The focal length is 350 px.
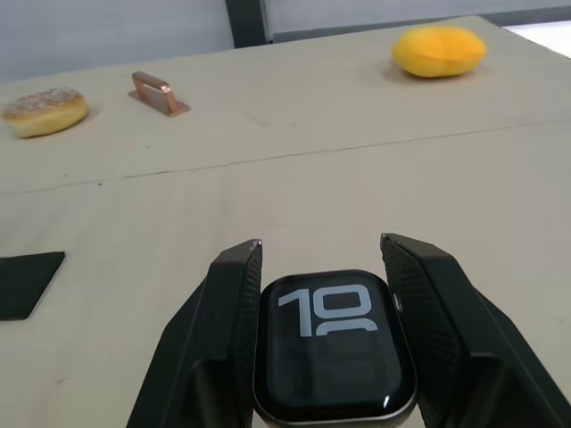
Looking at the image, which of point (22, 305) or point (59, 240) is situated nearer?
point (22, 305)

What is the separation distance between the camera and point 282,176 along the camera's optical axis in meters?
0.29

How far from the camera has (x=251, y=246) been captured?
0.09 meters

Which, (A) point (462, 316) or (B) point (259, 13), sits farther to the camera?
(B) point (259, 13)

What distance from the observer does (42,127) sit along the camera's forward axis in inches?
16.15

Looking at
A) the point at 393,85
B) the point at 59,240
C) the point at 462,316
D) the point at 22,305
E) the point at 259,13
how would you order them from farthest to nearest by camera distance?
the point at 259,13 → the point at 393,85 → the point at 59,240 → the point at 22,305 → the point at 462,316

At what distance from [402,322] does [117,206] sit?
26.5cm

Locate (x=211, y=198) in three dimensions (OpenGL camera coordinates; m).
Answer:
(-0.060, 0.011, -0.282)

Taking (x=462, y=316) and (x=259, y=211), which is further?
(x=259, y=211)

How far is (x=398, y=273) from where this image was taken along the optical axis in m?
0.09

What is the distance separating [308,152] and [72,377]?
0.24 metres

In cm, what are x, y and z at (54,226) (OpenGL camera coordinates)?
(-18.4, -1.2, -27.4)

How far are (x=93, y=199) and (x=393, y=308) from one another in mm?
291

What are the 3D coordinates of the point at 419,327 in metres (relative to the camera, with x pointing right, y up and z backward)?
(0.028, -0.025, -0.074)

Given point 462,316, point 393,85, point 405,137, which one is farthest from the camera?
point 393,85

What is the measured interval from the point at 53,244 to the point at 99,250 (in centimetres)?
4.1

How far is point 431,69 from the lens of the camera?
1.315ft

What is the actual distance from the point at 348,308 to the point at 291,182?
209mm

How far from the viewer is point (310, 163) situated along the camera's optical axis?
30.6 centimetres

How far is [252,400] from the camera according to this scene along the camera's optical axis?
2.80 inches

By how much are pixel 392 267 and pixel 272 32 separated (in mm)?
915

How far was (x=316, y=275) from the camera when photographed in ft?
0.30

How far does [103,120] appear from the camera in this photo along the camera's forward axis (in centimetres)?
44.0
